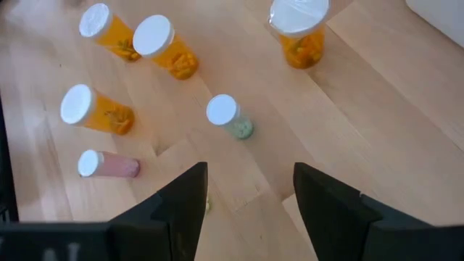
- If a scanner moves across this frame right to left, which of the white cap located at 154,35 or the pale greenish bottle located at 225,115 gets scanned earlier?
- The pale greenish bottle.
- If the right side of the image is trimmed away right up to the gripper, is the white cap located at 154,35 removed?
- No.
